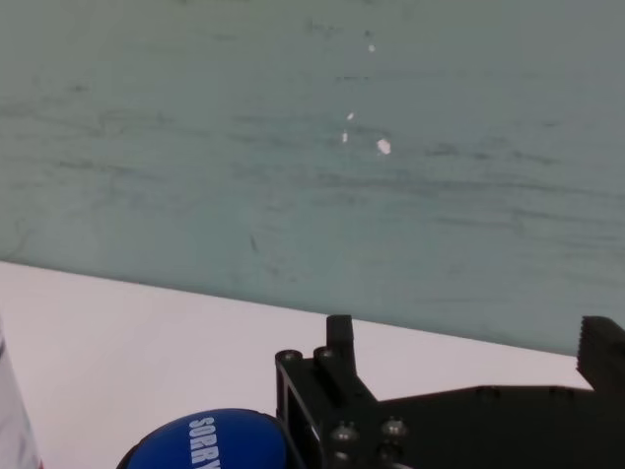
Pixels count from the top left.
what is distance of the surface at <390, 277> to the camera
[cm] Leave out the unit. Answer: 39.8
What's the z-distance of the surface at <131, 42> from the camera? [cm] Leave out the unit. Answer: 42.9
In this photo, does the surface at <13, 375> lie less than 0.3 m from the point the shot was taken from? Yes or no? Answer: yes
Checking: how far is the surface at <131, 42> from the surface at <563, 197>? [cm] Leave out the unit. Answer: 30.6
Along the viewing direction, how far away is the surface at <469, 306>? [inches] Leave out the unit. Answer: 14.9
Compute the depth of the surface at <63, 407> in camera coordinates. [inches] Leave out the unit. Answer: 13.8
